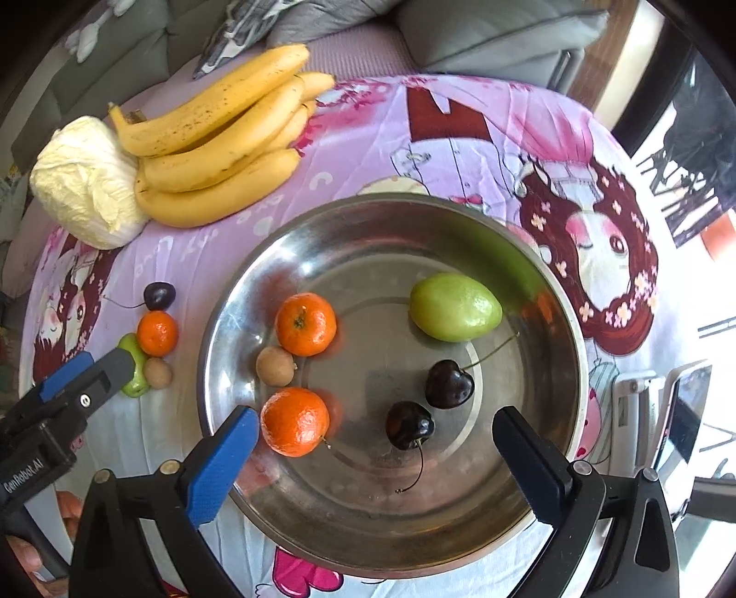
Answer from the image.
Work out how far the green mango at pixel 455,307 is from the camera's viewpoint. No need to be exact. Approx. 15 centimetres.
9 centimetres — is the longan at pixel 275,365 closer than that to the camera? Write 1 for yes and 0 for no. 0
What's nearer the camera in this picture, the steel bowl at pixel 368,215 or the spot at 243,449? The spot at 243,449.
